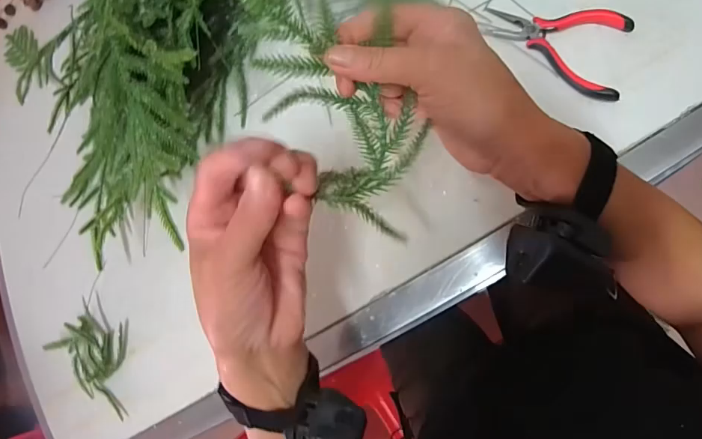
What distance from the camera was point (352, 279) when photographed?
370 mm

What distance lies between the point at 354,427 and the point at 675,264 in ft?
0.713

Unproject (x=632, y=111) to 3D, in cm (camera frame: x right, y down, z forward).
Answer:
(21.8, -8.9, 30.5)

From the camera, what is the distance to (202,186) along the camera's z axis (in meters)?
0.220

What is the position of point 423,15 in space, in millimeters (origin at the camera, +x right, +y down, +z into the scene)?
(36, -109, 226)

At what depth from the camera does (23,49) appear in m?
0.652

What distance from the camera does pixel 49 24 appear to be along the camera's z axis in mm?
678

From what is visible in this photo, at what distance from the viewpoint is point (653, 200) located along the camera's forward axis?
229 mm

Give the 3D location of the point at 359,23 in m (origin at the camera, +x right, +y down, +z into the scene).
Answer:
(0.002, -0.107, 0.234)

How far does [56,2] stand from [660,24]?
0.927 m

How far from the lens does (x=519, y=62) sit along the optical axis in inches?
13.49

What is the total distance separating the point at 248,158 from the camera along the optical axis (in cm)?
19.4

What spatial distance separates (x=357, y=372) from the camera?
0.991 meters

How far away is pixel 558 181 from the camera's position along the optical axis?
0.223 meters

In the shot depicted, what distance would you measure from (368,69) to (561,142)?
0.345 feet
